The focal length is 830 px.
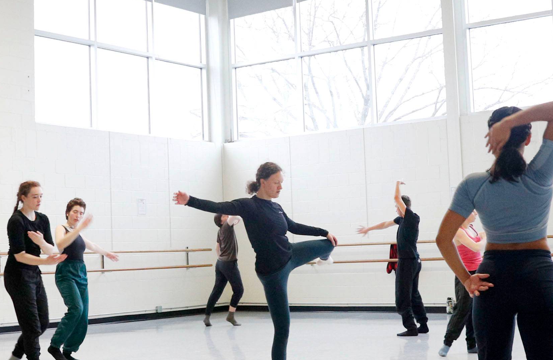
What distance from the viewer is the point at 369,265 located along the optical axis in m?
12.8

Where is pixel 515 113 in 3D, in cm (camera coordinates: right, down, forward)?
(89, -25, 315)

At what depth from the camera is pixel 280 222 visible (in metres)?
5.37

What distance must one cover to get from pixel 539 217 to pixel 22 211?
4.12m

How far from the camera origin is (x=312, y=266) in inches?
524

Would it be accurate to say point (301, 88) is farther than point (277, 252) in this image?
Yes

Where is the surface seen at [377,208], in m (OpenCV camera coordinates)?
(1.52, 0.44, 12.71)

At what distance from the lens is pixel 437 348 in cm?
795

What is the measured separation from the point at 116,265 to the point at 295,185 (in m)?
3.15

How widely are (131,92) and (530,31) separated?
5.96 meters

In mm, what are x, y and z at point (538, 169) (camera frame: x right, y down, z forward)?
(970, -37, 3128)

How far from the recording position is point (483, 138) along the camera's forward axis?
1202 cm

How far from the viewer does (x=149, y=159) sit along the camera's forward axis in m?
12.8

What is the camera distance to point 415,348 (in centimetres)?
801

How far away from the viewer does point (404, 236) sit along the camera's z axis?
364 inches

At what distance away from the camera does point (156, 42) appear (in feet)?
43.9

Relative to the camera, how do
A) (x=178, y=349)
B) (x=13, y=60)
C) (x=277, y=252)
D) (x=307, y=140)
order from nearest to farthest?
(x=277, y=252), (x=178, y=349), (x=13, y=60), (x=307, y=140)

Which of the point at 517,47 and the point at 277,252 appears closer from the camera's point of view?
the point at 277,252

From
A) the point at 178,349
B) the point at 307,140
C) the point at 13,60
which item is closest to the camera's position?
the point at 178,349

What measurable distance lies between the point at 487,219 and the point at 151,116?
1047 cm

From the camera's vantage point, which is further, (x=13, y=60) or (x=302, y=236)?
(x=302, y=236)

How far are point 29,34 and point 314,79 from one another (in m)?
4.66

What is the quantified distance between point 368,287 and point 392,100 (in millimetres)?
2907
